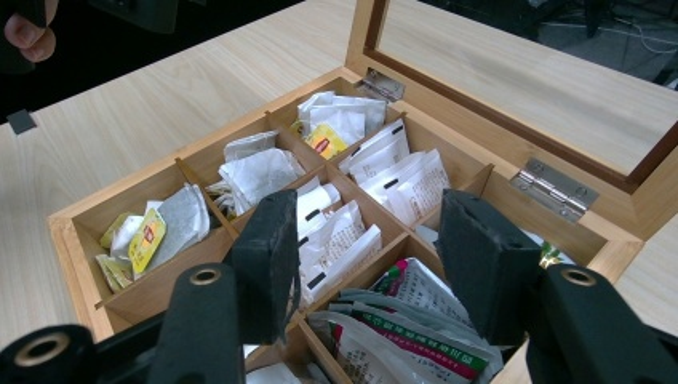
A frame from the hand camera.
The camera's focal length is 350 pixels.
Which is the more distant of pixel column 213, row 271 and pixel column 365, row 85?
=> pixel column 365, row 85
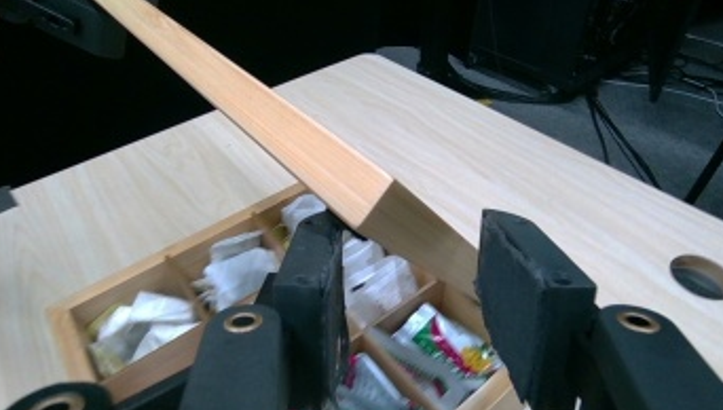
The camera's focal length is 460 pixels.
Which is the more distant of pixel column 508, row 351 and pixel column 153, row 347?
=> pixel column 153, row 347
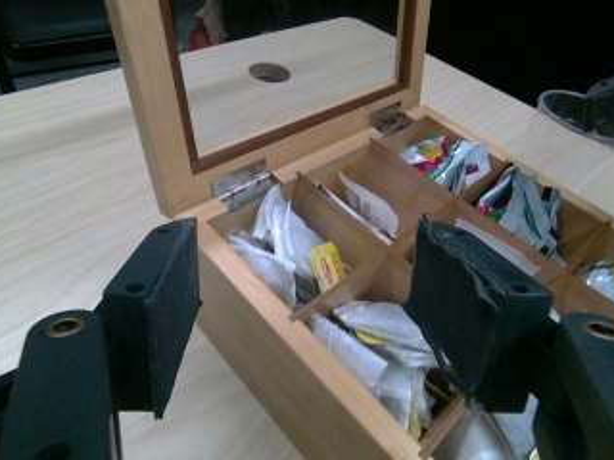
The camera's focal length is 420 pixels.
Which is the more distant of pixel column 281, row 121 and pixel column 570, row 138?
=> pixel column 570, row 138
